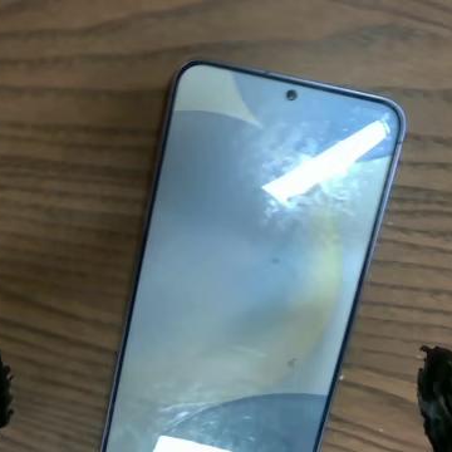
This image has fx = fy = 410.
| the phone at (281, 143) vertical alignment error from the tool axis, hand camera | up by 1.5 inches |
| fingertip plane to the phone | 2.4 inches |
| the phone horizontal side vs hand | right |
